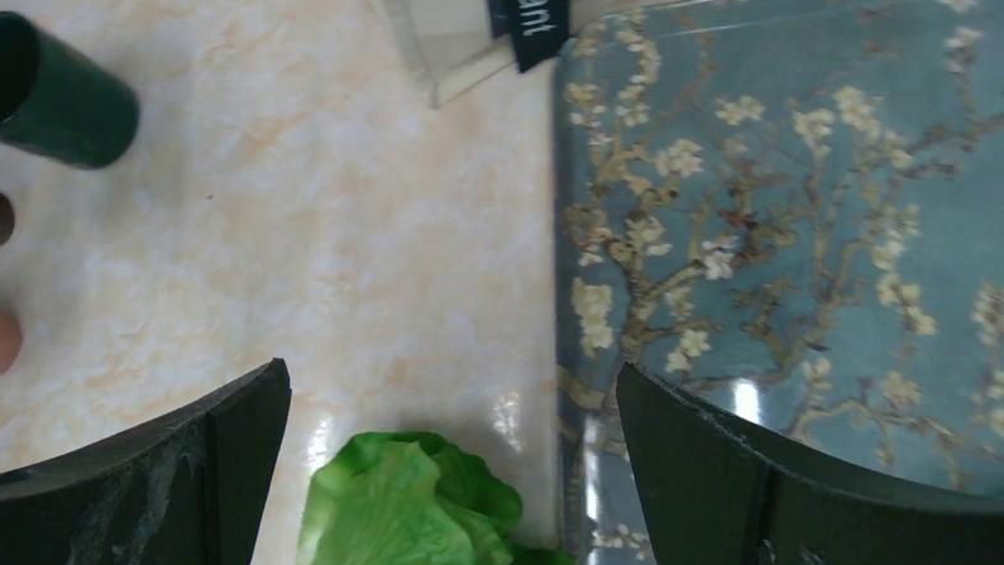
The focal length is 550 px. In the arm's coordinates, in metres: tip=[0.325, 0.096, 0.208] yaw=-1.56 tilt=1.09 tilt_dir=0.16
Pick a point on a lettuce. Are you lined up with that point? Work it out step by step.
Lettuce: at (414, 515)
Going straight down, the gripper lands at: (544, 393)
Offset right in the image ~ -0.051 m
Offset up in the image ~ -0.057 m
Image right, in the arm's axes = (cos(yaw), sin(yaw)) = (cos(-1.56), sin(-1.56)) = (0.011, -1.000)
Image up, in the arm's axes = (-sin(yaw), cos(yaw)) = (1.000, 0.011)
Move = offset right * image right + offset up * image up = -0.051 * (0.011, -1.000) + (-0.057) * (1.000, 0.011) = (-0.058, 0.050) m
Goal = tip + move = (0.325, 0.096) + (-0.058, 0.050) = (0.267, 0.146) m
Distance to move = sqrt((-0.058)**2 + 0.050**2) = 0.077 m
Lined up (within 0.02 m)? 0.077 >= 0.02, so no
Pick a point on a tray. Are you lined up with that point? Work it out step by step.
Tray: at (778, 127)
Going straight down, the gripper lands at: (544, 393)
Offset right in the image ~ 0.140 m
Offset up in the image ~ 0.150 m
Image right, in the arm's axes = (cos(yaw), sin(yaw)) = (cos(-1.56), sin(-1.56)) = (0.011, -1.000)
Image up, in the arm's axes = (-sin(yaw), cos(yaw)) = (1.000, 0.011)
Move = offset right * image right + offset up * image up = 0.140 * (0.011, -1.000) + 0.150 * (1.000, 0.011) = (0.152, -0.138) m
Goal = tip + move = (0.325, 0.096) + (0.152, -0.138) = (0.477, -0.042) m
Distance to move = sqrt(0.152**2 + (-0.138)**2) = 0.205 m
Lined up (within 0.02 m)? 0.205 >= 0.02, so no
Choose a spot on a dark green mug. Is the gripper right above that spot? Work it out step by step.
Dark green mug: at (33, 97)
Going straight down, the gripper lands at: (544, 393)
Offset right in the image ~ -0.323 m
Offset up in the image ~ 0.191 m
Image right, in the arm's axes = (cos(yaw), sin(yaw)) = (cos(-1.56), sin(-1.56)) = (0.011, -1.000)
Image up, in the arm's axes = (-sin(yaw), cos(yaw)) = (1.000, 0.011)
Move = offset right * image right + offset up * image up = -0.323 * (0.011, -1.000) + 0.191 * (1.000, 0.011) = (0.187, 0.325) m
Goal = tip + move = (0.325, 0.096) + (0.187, 0.325) = (0.512, 0.421) m
Distance to move = sqrt(0.187**2 + 0.325**2) = 0.375 m
Lined up (within 0.02 m)? 0.375 >= 0.02, so no
